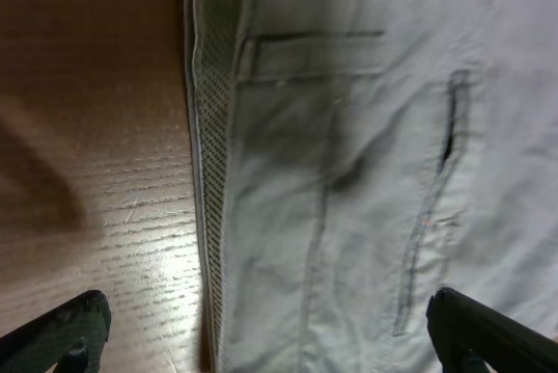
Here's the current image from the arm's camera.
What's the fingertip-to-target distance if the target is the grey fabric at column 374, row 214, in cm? Approx. 7.5 cm
